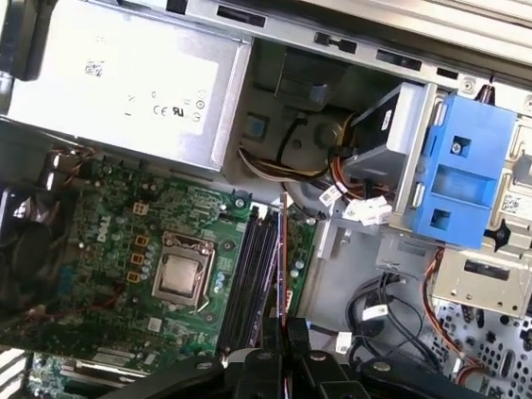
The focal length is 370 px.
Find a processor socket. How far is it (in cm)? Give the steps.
Location: (188, 257)
Edges: (176, 304), (190, 236)
Apparent size = sqrt((190 - 176)^2 + (304 - 236)^2) = 69 px
True size: about 6.8 cm
Depth = focal length * true size / apparent size = 370 * 6.8 / 69 = 36.5 cm
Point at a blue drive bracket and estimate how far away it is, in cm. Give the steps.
Location: (466, 148)
Edges: (441, 240), (479, 101)
Apparent size = sqrt((479 - 441)^2 + (240 - 101)^2) = 144 px
True size: about 8.2 cm
Depth = focal length * true size / apparent size = 370 * 8.2 / 144 = 21.1 cm
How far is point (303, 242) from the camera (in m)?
0.37
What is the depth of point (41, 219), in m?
0.27
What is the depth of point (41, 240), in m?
0.28
